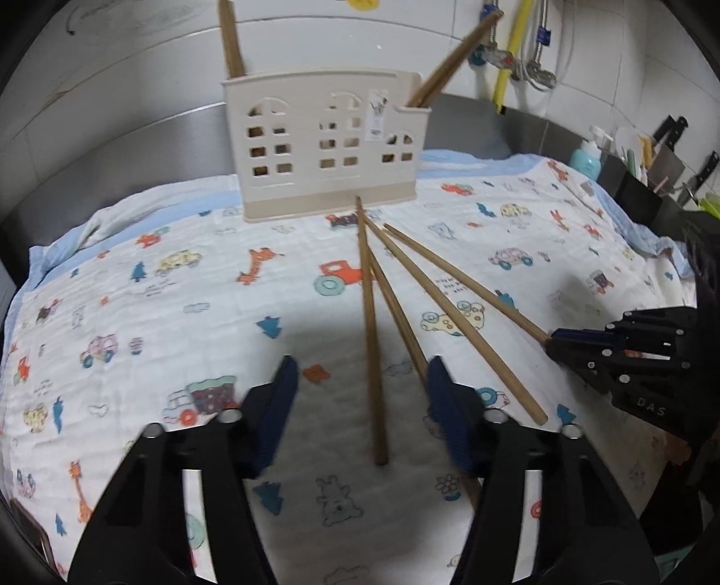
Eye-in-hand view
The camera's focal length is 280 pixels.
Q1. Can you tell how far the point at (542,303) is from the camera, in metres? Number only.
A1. 0.202

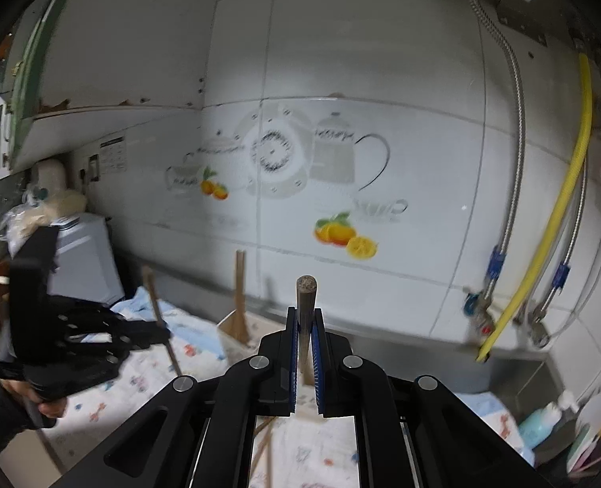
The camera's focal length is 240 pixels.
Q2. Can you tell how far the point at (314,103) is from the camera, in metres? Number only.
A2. 0.310

